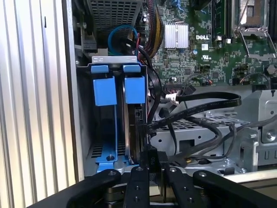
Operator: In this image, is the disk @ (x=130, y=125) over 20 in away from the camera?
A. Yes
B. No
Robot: B. No
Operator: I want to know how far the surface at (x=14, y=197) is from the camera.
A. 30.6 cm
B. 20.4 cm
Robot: A. 30.6 cm
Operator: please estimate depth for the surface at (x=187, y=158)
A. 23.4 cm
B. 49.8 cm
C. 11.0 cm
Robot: A. 23.4 cm
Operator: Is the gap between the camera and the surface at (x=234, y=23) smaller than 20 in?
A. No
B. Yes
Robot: B. Yes
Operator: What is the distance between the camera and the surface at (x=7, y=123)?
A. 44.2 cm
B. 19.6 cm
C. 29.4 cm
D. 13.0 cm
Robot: C. 29.4 cm
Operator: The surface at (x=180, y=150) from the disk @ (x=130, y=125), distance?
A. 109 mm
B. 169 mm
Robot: A. 109 mm
